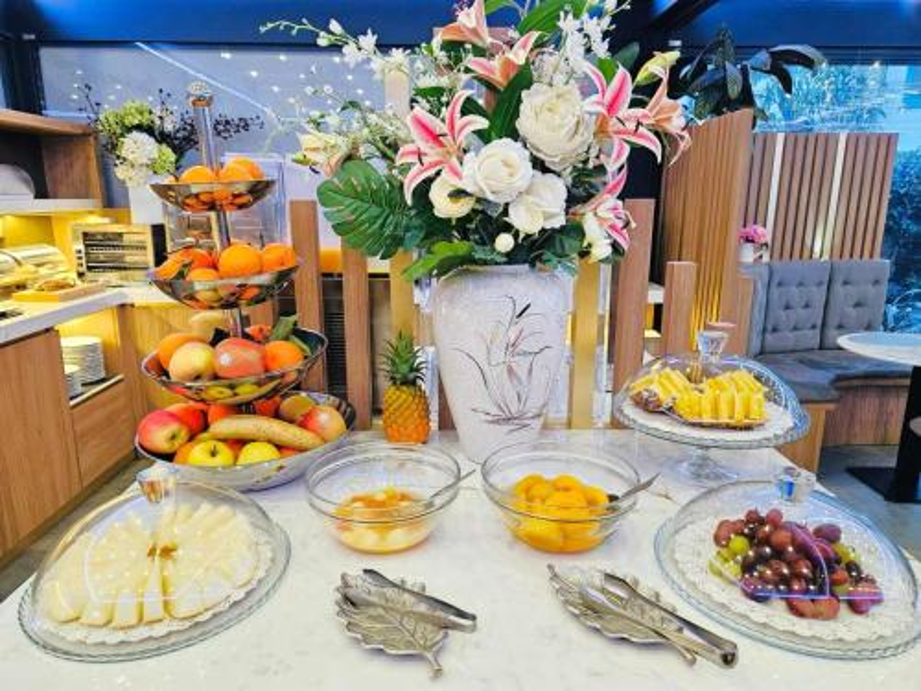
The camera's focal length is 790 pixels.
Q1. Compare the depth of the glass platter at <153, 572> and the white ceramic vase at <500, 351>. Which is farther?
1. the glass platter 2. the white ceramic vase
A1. 2.

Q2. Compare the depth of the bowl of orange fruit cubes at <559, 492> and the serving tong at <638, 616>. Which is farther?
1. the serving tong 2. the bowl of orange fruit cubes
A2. 2.

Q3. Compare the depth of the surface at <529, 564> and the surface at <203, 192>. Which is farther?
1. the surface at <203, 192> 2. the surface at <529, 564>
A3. 1.

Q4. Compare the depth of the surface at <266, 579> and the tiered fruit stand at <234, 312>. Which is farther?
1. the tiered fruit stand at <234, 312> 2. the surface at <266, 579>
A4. 1.

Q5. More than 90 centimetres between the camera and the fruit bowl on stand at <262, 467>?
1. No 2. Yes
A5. 2.

